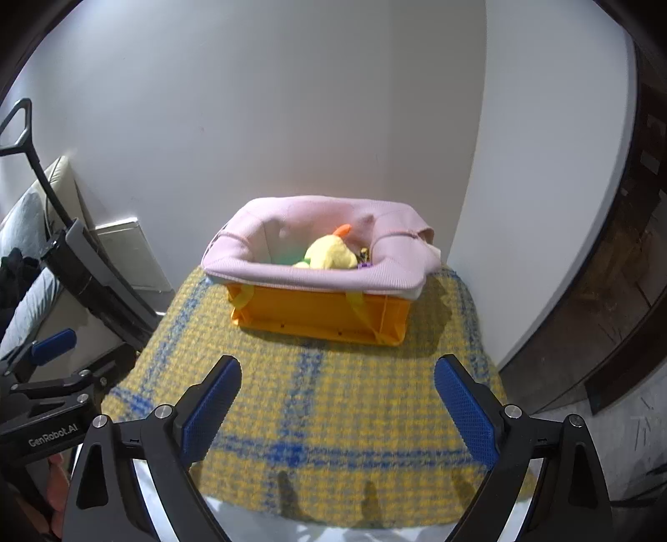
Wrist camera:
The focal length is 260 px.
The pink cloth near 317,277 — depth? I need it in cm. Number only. 28
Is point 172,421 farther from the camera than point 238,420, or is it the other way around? point 238,420
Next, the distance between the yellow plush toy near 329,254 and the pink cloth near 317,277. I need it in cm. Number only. 7
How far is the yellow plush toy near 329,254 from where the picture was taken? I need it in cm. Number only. 35
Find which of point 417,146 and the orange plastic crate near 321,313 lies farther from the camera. point 417,146
